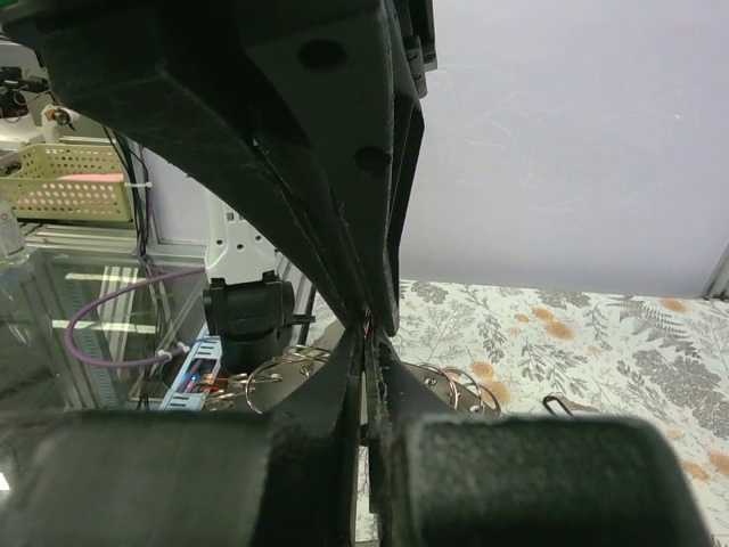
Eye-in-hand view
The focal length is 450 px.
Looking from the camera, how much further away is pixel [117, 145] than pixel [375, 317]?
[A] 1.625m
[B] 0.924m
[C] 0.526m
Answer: [C]
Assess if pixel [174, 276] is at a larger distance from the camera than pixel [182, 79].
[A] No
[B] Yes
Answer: [B]
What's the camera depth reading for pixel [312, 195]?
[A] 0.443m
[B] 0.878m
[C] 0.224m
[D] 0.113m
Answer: [D]
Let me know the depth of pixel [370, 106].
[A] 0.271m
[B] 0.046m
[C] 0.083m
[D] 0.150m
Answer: [C]
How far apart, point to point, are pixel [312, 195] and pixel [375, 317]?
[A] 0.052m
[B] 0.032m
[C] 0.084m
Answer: [A]
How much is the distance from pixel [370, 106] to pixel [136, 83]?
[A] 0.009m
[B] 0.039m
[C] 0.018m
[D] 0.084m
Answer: [B]
